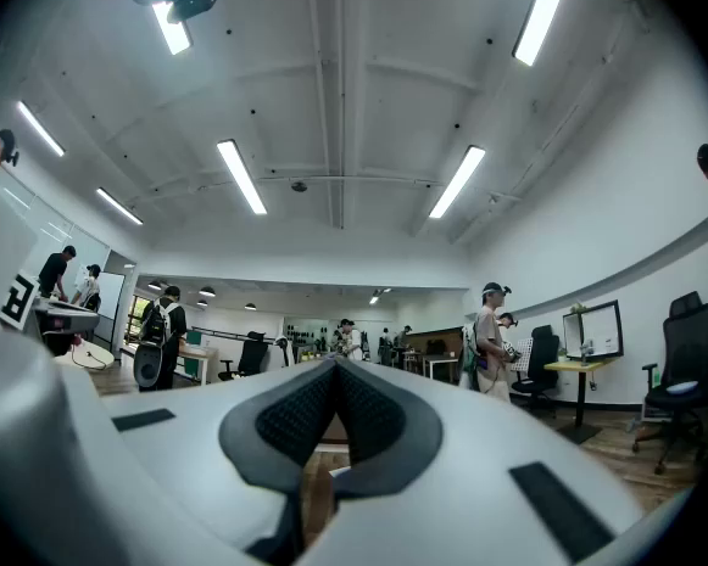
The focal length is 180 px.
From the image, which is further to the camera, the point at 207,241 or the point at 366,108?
the point at 207,241

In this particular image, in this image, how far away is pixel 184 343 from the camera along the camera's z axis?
7.252ft

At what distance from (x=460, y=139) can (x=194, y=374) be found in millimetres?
5732

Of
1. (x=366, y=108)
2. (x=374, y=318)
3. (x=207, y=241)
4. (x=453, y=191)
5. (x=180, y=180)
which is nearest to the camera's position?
(x=366, y=108)

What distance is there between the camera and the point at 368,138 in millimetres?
1983

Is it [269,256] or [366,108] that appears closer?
[366,108]

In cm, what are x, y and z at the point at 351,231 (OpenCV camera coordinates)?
(-4.5, -106.5, 372.6)

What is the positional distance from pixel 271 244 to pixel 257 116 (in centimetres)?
238.2

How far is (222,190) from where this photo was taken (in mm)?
2823

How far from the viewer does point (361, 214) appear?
353.9 cm

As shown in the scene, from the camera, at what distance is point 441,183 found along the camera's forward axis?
2152mm

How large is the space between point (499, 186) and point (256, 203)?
3757 mm

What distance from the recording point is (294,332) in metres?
5.452

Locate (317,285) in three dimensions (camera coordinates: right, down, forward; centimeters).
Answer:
(-69.4, 5.0, 344.4)

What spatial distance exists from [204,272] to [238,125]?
3.000 metres

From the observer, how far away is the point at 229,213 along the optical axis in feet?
11.592

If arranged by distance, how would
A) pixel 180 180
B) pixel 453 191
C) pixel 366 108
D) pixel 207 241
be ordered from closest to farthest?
pixel 366 108 → pixel 453 191 → pixel 180 180 → pixel 207 241

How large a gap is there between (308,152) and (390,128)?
3.884 feet

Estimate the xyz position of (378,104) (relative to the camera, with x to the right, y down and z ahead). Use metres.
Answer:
(0.316, -2.008, 1.542)

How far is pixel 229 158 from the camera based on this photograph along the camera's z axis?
4.759ft

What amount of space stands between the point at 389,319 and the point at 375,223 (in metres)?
3.294

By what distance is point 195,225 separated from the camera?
11.527 ft

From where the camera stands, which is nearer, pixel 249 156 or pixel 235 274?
pixel 249 156
